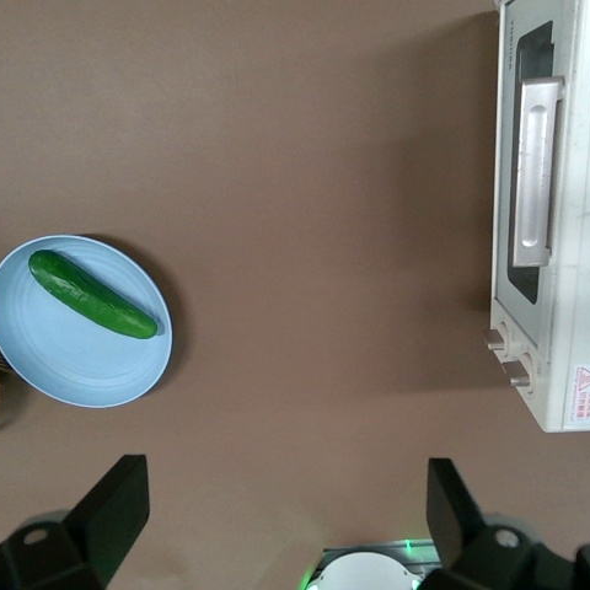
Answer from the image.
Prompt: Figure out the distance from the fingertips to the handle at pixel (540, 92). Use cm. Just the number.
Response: 29.6

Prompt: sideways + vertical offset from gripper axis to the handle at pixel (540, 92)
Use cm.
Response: right 15.4, up 16.9

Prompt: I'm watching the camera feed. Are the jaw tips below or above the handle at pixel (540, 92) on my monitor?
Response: below

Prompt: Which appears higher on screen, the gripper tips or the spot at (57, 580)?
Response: the gripper tips

